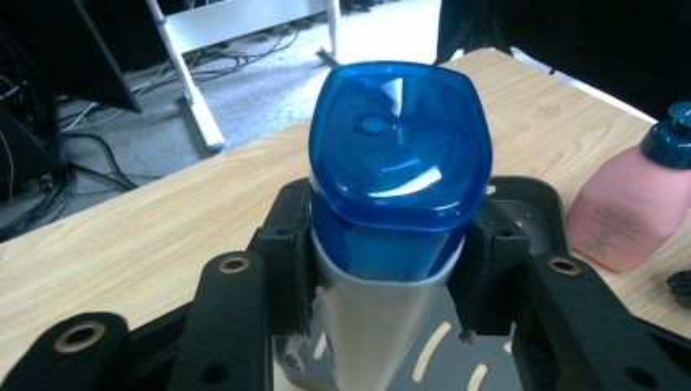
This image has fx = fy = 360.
est. distance the glossy blue cap at (396, 175) to the point at (142, 17): 2.12 m
more distant: the glossy blue cap at (396, 175) or the point at (75, 163): the point at (75, 163)
range offset the point at (255, 48) behind the point at (108, 74): 0.64 m
range the point at (479, 308) to the point at (75, 163): 1.77 m
